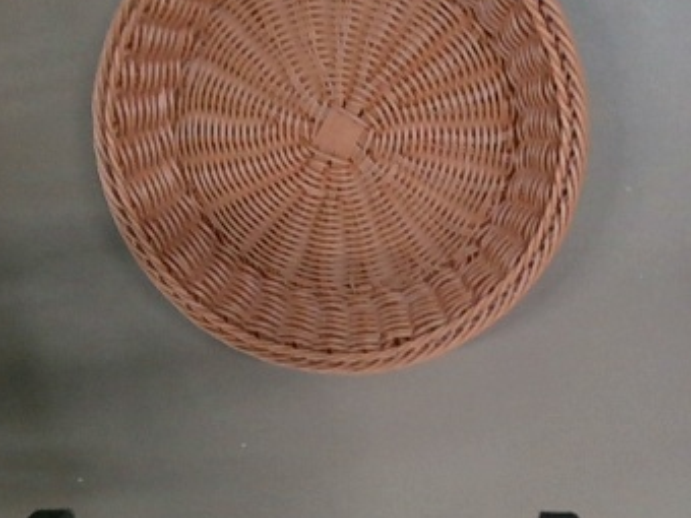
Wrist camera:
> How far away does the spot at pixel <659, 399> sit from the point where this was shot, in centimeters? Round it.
54
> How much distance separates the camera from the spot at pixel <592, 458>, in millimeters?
558
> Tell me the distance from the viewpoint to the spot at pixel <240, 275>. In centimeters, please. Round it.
53
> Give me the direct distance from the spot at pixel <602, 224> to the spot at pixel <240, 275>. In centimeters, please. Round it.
24
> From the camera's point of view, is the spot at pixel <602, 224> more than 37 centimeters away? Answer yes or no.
Yes
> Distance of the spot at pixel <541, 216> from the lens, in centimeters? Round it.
46
